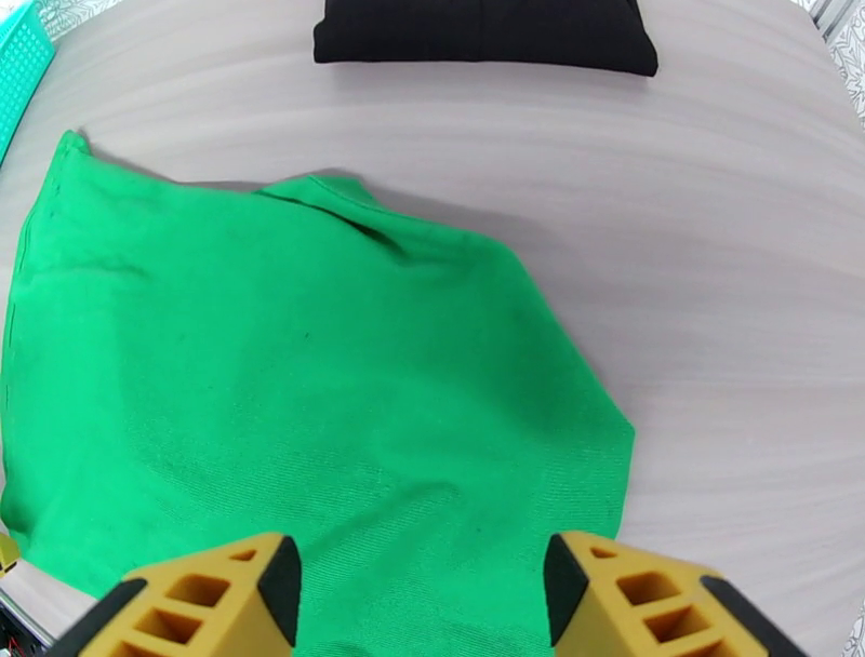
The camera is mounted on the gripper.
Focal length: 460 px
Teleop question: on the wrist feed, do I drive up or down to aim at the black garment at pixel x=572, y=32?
up
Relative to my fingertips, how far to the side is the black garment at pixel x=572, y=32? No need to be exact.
right: 8 cm
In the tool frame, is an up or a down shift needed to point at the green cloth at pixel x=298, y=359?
down
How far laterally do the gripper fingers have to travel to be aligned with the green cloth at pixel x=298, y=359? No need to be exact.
left: 7 cm
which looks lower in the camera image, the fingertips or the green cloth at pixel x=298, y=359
the fingertips
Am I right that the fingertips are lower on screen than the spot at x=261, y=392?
yes
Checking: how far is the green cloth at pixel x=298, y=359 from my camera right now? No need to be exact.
~22 cm
